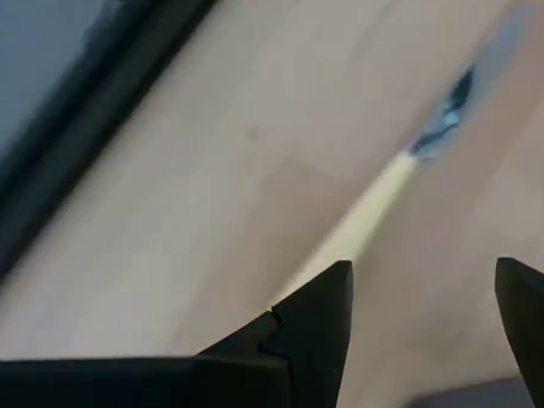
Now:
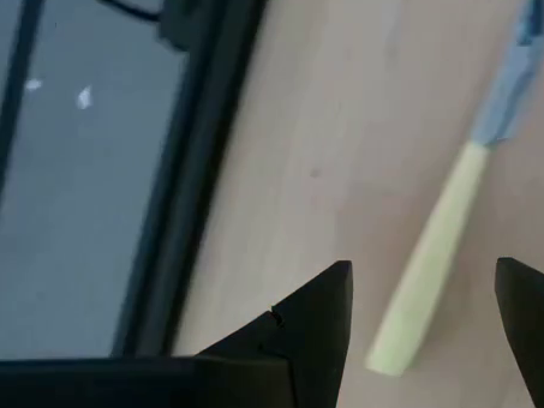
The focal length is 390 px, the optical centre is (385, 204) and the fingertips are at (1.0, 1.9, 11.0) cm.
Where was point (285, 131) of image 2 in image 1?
[230, 87]
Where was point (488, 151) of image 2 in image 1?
[417, 163]
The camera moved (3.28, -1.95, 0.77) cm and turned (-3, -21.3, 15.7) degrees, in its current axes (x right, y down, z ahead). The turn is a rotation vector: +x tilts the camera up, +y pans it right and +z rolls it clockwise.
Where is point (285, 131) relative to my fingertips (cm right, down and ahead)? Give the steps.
In image 1: (230, 87)
Lens distortion: small
Without the rotation = (230, 87) rotated by (3, 21.3, -15.7) degrees = (354, 100)
Shift in x = 354 − 285 = 69 px
Pixels from centre = 354 − 385 = -31 px
Depth = (focal length × move right − pixels from centre × move ahead) / shift = (390 × 3.28 − (-31) × 0.77) / 69 = (1279.2 − (-23.87)) / 69 = 1303.07 / 69 = 18.9 cm
Right of the camera = (x − centre x) × depth / focal length = (285 − 385) × 18.9 / 390 = -4.8 cm
Down from the camera = (y − centre y) × depth / focal length = (131 − 204) × 18.9 / 390 = -3.5 cm
Offset = (right, down, depth) − fingertips = (-4.8, -3.5, 18.9) − (1.0, 1.9, 11.0) = (-5.8, -5.4, 7.9) cm
If I closed now, would that point be between the fingertips? no
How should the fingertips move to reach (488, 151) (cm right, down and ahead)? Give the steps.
In image 1: (417, 163)
Lens distortion: small
Without the rotation = (417, 163) rotated by (3, 21.3, -15.7) degrees = (557, 108)
Shift in x = 557 − 488 = 69 px
Pixels from centre = 557 − 385 = 172 px
Depth = (focal length × move right − pixels from centre × move ahead) / shift = (390 × 3.28 − 172 × 0.77) / 69 = (1279.2 − 132.44) / 69 = 1146.76 / 69 = 16.6 cm
Right of the camera = (x − centre x) × depth / focal length = (488 − 385) × 16.6 / 390 = 4.4 cm
Down from the camera = (y − centre y) × depth / focal length = (151 − 204) × 16.6 / 390 = -2.3 cm
Offset = (right, down, depth) − fingertips = (4.4, -2.3, 16.6) − (1.0, 1.9, 11.0) = (3.4, -4.2, 5.6) cm
If I closed now, would that point be between the fingertips? no
